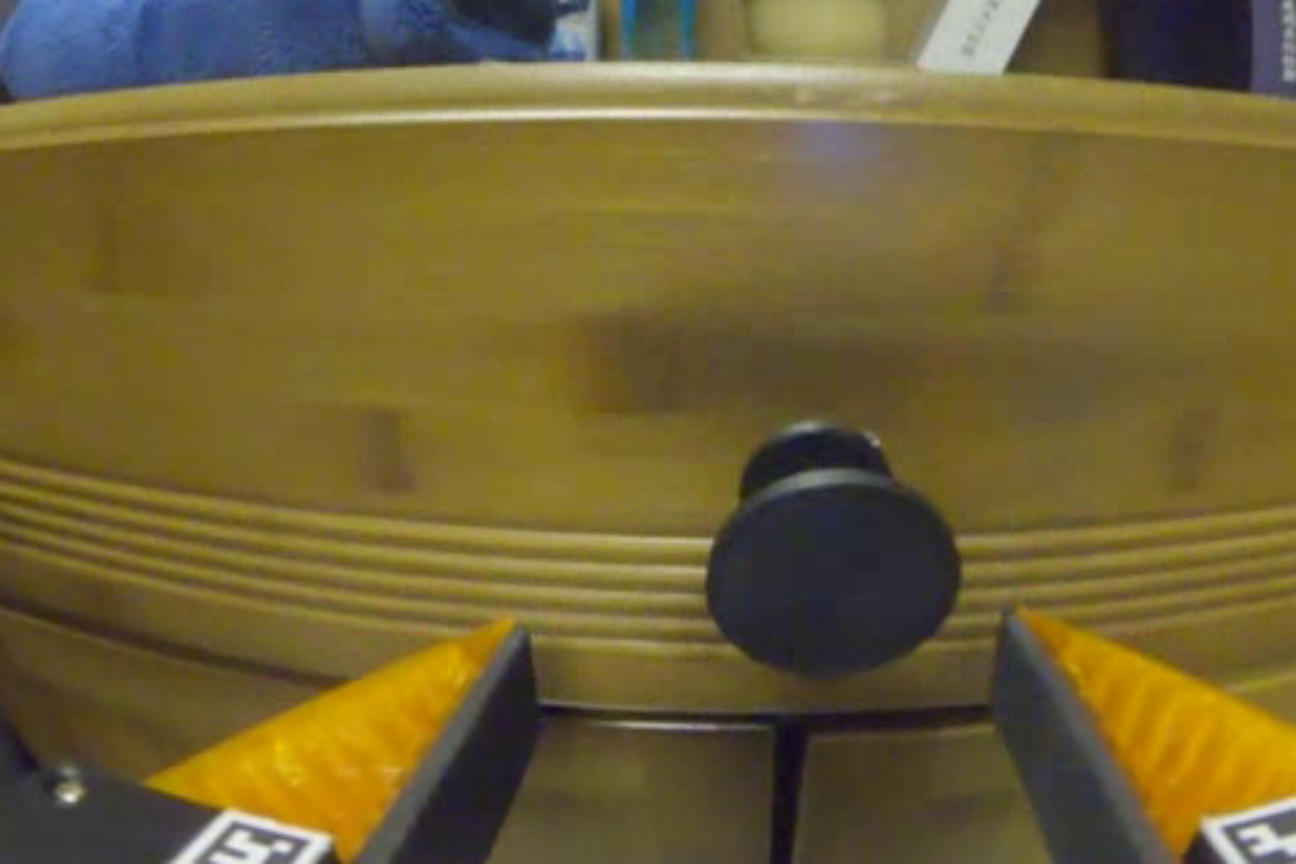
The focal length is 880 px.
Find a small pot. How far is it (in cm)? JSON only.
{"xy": [816, 9], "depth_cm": 38.3}
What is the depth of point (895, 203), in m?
0.15
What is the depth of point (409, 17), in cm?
21.0
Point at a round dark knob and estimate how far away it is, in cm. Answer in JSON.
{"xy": [841, 517], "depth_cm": 12.9}
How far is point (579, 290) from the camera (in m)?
0.15
